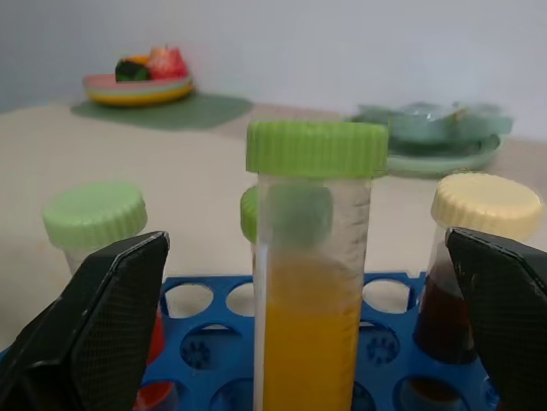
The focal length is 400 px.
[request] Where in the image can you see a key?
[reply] No key in view, so I can't say.
[request] From the camera, how far is the green-capped yellow tube? In centimetres, please. Tell me briefly.
[reply] It's roughly 9.5 cm from the lens.
[request] Point to a pale yellow cap.
[reply] (x=488, y=206)
